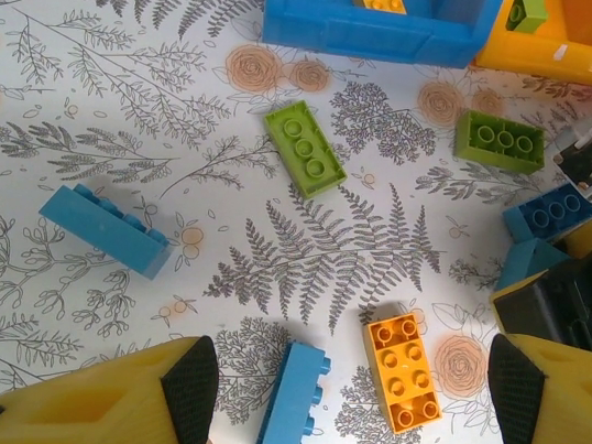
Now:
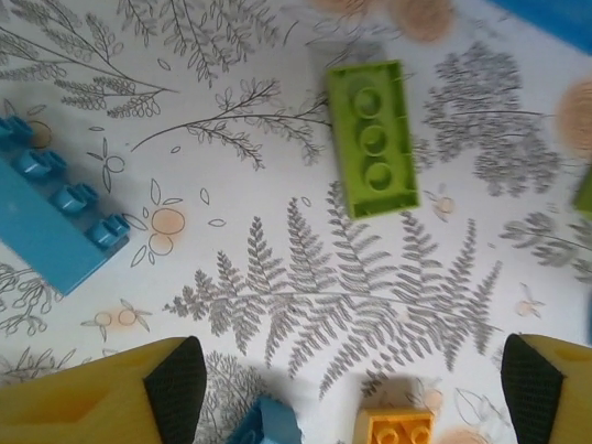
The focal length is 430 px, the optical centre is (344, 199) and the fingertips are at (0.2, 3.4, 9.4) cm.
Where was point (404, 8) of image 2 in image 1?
[298, 77]
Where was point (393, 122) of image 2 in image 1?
[312, 135]
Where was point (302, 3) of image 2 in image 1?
[238, 92]
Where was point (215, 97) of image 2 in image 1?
[202, 155]
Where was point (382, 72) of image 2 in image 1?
[296, 110]
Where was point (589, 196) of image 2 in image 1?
[459, 144]
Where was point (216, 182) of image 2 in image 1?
[216, 203]
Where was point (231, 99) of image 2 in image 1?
[212, 153]
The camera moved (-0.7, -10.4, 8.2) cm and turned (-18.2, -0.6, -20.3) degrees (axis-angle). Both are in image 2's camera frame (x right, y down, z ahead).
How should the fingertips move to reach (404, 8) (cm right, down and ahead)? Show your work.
Match in image 1: (298, 77)
Lens distortion: small
Without the rotation = (298, 77) rotated by (18.2, 0.6, 20.3) degrees = (375, -98)
Parallax in y = -98 - 8 = -106 px
Pixels from centre = -98 - 199 = -297 px
Depth = (focal length * move down - pixels from centre * move ahead) / parallax = (430 * (-10.4) - (-297) * 8.2) / (-106) = (-4472 - (-2435.4)) / (-106) = -2036.6 / (-106) = 19.2 cm
Right of the camera = (x - centre x) * depth / focal length = (404 - 344) * 19.2 / 430 = 2.7 cm
Down from the camera = (y - centre y) * depth / focal length = (8 - 199) * 19.2 / 430 = -8.5 cm
Offset = (right, down, depth) - fingertips = (2.7, -8.5, 19.2) - (0.2, 3.4, 9.4) = (2.5, -11.9, 9.8) cm
Between the fingers? no
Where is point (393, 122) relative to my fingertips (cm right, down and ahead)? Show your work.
Match in image 1: (312, 135)
Lens distortion: small
Without the rotation = (312, 135) rotated by (18.2, 0.6, 20.3) degrees = (366, -21)
Parallax in y = -21 - 122 = -143 px
Pixels from centre = -21 - 199 = -220 px
Depth = (focal length * move down - pixels from centre * move ahead) / parallax = (430 * (-10.4) - (-220) * 8.2) / (-143) = (-4472 - (-1804)) / (-143) = -2668 / (-143) = 18.7 cm
Right of the camera = (x - centre x) * depth / focal length = (393 - 344) * 18.7 / 430 = 2.1 cm
Down from the camera = (y - centre y) * depth / focal length = (122 - 199) * 18.7 / 430 = -3.3 cm
Offset = (right, down, depth) - fingertips = (2.1, -3.3, 18.7) - (0.2, 3.4, 9.4) = (1.9, -6.7, 9.3) cm
Between the fingers? no
